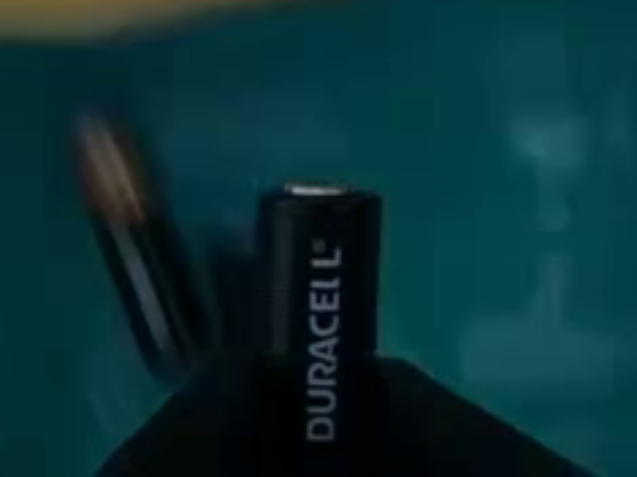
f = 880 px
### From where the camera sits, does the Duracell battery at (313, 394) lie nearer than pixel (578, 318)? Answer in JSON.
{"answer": true}

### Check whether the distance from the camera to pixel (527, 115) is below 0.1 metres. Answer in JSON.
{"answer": false}

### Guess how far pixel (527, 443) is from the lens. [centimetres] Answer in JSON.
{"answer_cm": 8.3}

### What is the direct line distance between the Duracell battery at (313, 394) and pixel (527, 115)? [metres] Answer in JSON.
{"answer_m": 0.084}

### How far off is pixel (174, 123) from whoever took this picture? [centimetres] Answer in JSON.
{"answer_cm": 16.5}

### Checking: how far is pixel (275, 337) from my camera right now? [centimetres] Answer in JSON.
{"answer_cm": 9.7}

